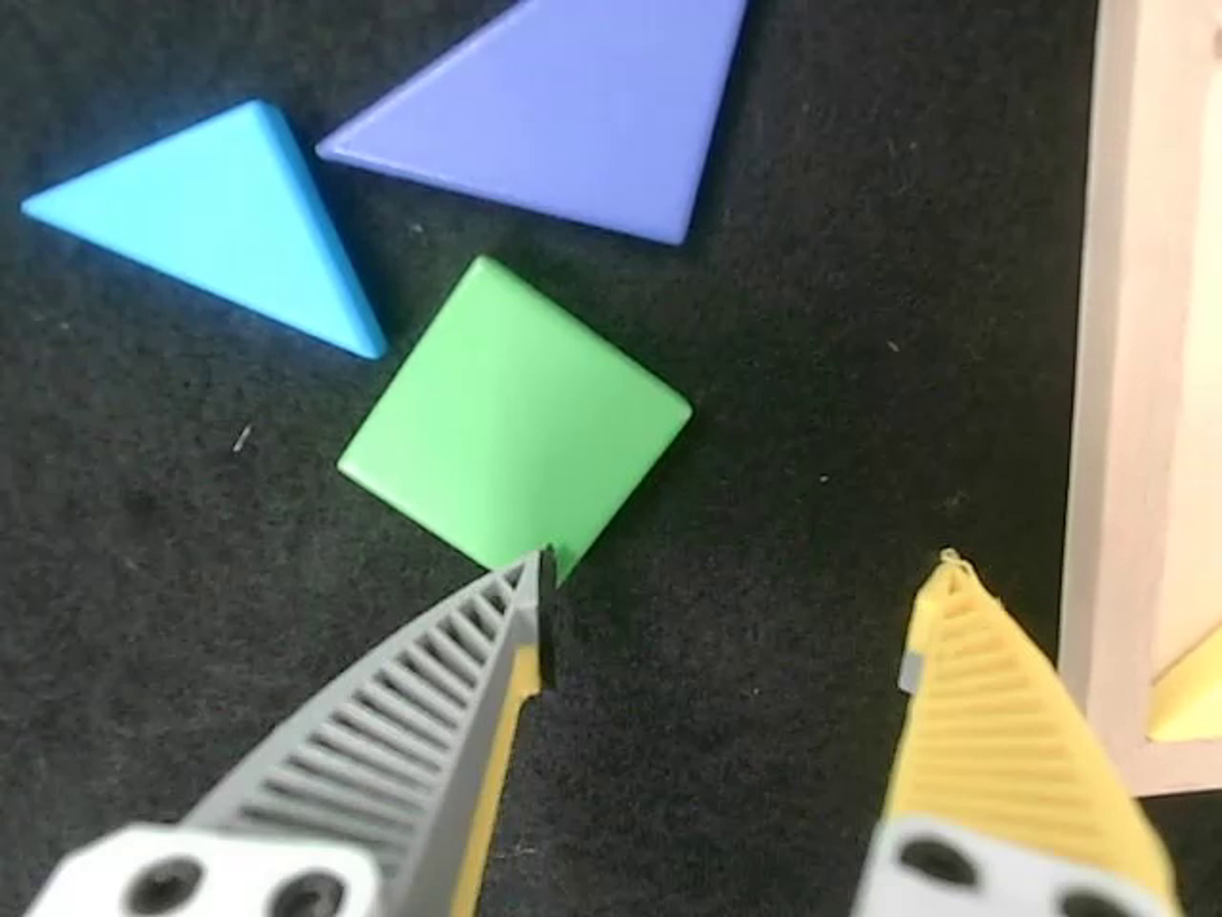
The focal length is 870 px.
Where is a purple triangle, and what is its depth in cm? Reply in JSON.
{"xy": [571, 106], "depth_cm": 10.5}
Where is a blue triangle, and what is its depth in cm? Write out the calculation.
Pixel: (230, 220)
Endpoints: (198, 288), (275, 107)
Apparent size = sqrt((275 - 198)**2 + (288 - 107)**2) = 197 px
Physical size ~ 2.5 cm
Depth = focal length * physical size / apparent size = 870 * 2.5 / 197 = 11.0 cm
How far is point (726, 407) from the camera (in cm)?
12.4
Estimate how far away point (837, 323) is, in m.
0.12
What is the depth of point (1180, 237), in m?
0.11
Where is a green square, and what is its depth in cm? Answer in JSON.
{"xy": [510, 421], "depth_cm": 11.6}
